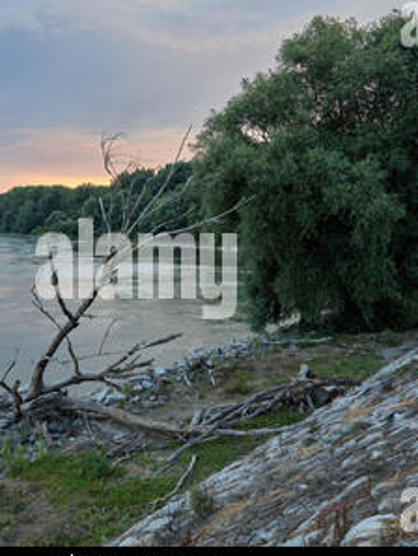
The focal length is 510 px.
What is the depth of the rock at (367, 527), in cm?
305.7
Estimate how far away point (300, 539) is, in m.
3.307
